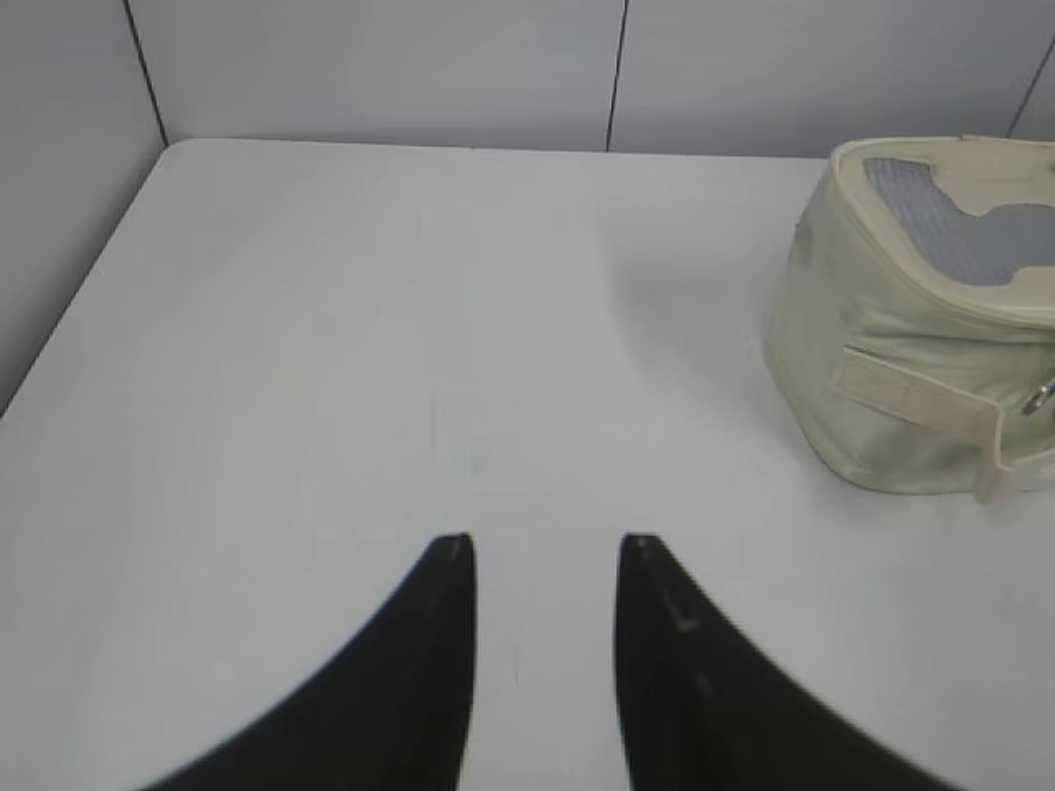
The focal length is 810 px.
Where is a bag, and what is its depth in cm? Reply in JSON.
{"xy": [915, 315], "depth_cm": 36.3}
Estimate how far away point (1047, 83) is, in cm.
74.5
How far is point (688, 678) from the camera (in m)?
0.079
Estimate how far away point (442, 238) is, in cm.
62.0
